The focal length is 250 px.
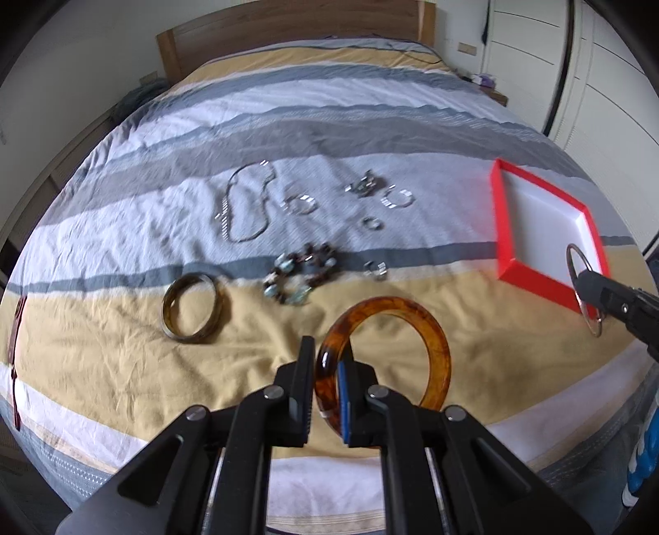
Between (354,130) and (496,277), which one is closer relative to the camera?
(496,277)

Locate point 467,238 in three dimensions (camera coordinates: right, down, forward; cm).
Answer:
(16.5, -4.5, 26.1)

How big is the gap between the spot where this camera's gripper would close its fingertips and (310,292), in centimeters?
10.3

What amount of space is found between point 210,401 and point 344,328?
14.7 centimetres

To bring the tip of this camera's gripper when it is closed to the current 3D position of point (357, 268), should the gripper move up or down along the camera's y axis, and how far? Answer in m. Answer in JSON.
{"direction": "up", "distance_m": 0.043}

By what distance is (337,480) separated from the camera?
0.139 metres

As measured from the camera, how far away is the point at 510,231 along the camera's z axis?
218mm

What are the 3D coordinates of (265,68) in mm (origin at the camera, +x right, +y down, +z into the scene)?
(-298, -1017, 893)

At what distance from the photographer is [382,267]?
0.812 feet

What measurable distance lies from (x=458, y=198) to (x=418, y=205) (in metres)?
0.064

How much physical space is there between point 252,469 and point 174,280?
0.254 metres

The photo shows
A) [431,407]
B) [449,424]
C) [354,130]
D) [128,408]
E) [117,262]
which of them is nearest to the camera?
[449,424]

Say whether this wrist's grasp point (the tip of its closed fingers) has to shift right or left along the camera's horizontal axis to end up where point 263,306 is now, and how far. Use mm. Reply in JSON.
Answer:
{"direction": "left", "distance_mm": 56}

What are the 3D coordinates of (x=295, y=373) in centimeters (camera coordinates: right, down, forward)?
(-1.2, 3.7, 9.1)

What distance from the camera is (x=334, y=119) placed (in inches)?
17.20

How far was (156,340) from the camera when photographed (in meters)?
0.206

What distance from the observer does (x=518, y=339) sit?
187 millimetres

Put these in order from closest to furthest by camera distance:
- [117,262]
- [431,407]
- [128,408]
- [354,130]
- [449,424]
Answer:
[449,424] → [431,407] → [128,408] → [117,262] → [354,130]

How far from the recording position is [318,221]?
282mm

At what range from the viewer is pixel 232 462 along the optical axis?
0.159ft

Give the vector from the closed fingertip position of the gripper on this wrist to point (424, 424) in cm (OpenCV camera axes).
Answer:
(3.2, 1.3, -6.3)

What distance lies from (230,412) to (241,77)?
1272 millimetres

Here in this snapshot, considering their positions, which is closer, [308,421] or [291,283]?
[308,421]

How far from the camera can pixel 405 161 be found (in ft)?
1.117

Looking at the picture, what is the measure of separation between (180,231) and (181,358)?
17.1 centimetres

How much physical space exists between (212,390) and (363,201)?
265mm

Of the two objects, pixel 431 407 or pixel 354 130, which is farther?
pixel 354 130
